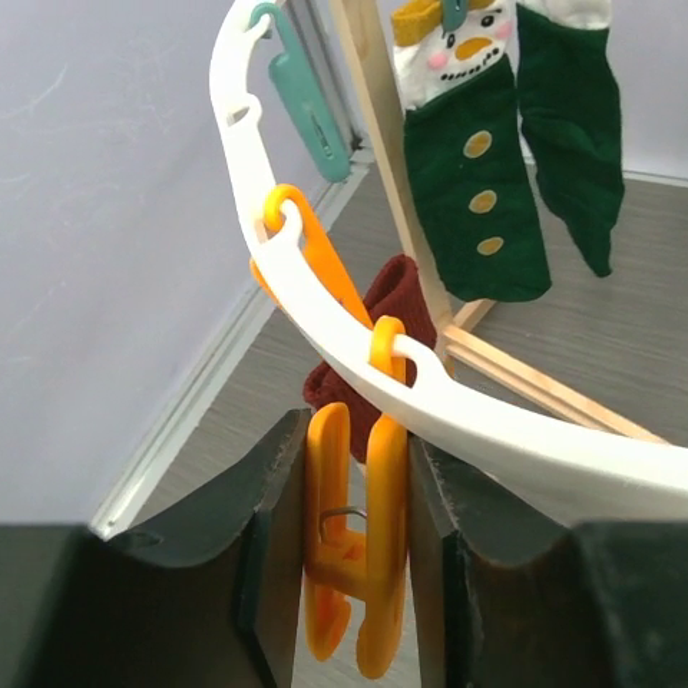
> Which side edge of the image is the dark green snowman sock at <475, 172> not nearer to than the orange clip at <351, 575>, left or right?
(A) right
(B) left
B
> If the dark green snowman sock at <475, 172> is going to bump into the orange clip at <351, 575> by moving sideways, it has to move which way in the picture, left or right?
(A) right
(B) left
B
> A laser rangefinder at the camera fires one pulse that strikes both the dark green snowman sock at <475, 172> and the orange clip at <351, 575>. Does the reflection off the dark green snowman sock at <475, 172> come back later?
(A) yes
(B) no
A
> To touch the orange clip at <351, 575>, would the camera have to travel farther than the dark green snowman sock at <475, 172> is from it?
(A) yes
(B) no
B
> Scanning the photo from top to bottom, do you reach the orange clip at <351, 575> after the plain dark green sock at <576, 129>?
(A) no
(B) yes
B
